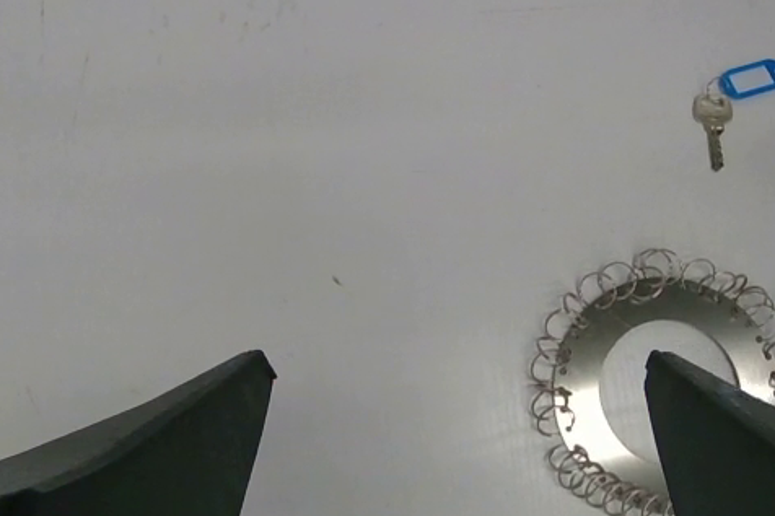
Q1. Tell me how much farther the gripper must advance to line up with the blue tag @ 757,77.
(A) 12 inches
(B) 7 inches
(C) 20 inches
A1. A

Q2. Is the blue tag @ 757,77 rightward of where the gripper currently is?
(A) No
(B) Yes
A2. B

